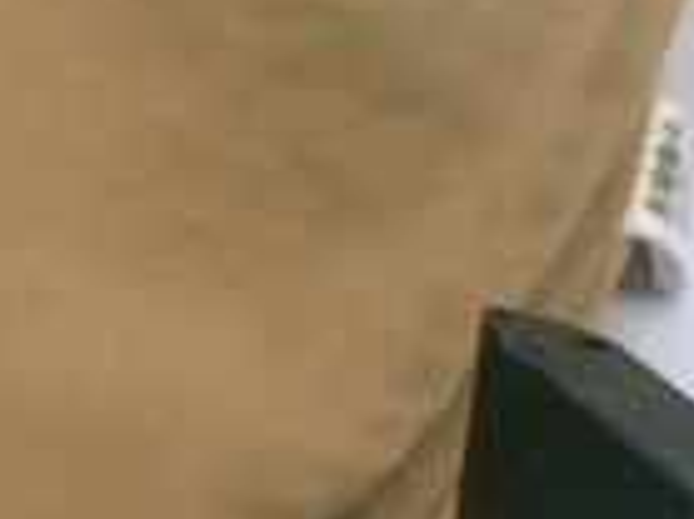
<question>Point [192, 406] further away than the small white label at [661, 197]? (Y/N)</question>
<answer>N</answer>
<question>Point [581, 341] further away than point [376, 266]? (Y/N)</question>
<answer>N</answer>
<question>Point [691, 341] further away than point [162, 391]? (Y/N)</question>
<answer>Y</answer>
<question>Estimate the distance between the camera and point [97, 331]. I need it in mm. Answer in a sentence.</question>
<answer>I'd say 152 mm.</answer>
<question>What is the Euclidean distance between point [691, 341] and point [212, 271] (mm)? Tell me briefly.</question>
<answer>roughly 70 mm</answer>
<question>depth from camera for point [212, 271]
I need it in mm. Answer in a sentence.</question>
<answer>I'd say 162 mm.</answer>
